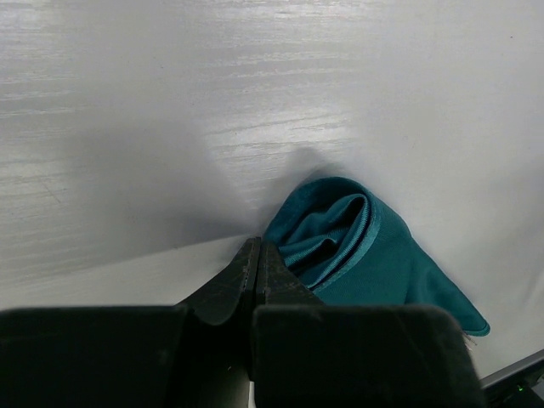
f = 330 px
Say how much deeper pixel (120,112) sits than pixel (301,288). Tell me briefly.
Estimated 0.9 inches.
From the camera, how far is pixel (74,79)? Tell me briefly.
4.0 inches from the camera.
What's the camera depth reading for pixel (25,167)? Tell me briefly.
About 4.3 inches from the camera.
Between pixel (474,69) and pixel (331,23), which is nearer the lens? Tell me briefly.
The nearer one is pixel (331,23).
depth from camera for pixel (194,37)
Tell me briefly.
I'd say 4.2 inches.
